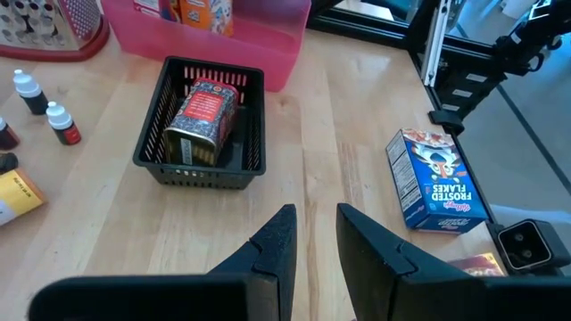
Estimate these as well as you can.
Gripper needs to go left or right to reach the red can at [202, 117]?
Left.
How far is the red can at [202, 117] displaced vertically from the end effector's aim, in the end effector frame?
6 mm up.
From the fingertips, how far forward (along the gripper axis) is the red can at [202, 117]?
163 mm.
